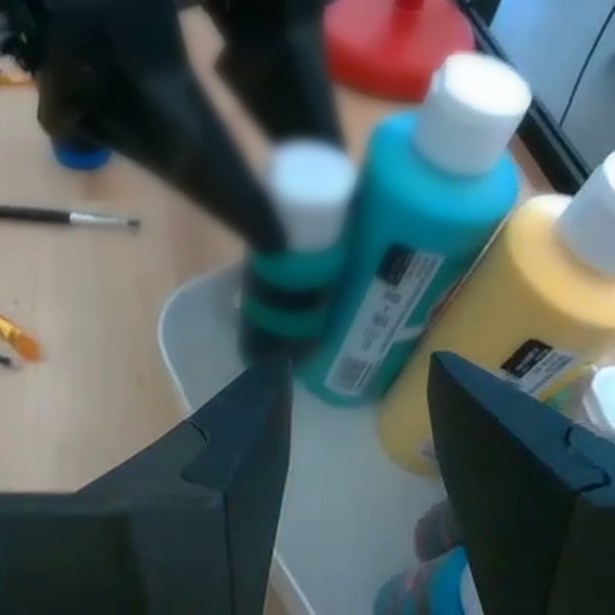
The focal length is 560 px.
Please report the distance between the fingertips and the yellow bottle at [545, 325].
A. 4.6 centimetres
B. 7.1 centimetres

B

